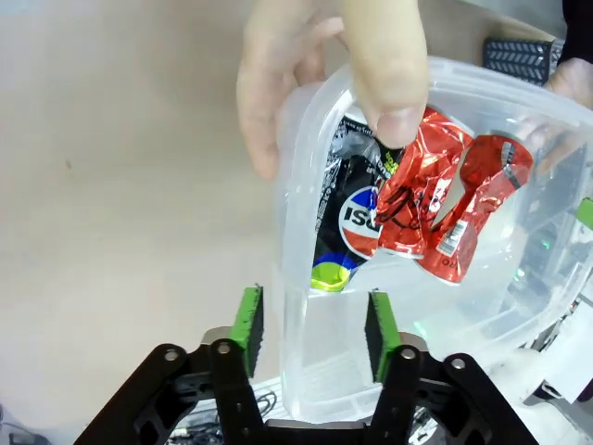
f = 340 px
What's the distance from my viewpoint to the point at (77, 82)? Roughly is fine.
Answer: 10 in
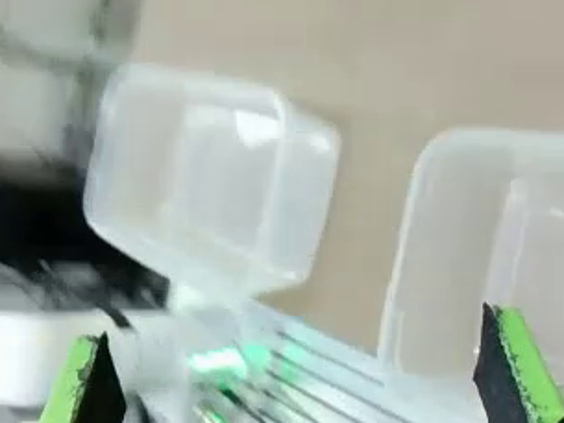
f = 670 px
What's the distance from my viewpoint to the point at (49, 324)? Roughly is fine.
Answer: 31 in
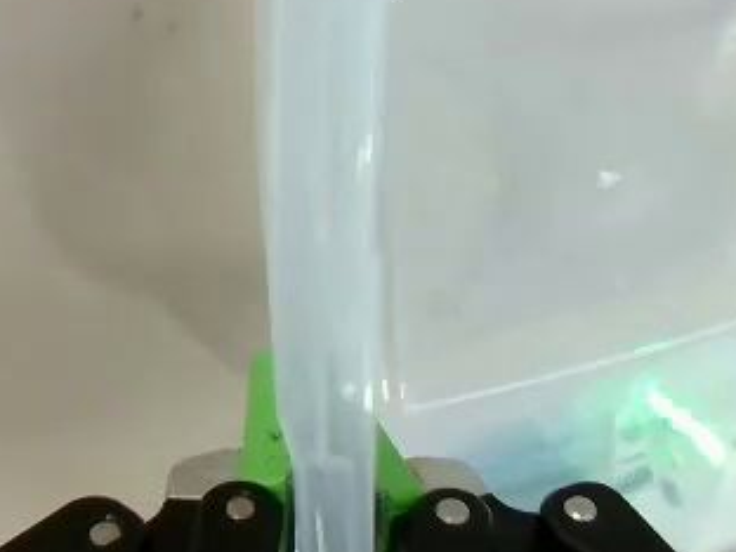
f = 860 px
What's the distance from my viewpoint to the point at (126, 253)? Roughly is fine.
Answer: 8 in
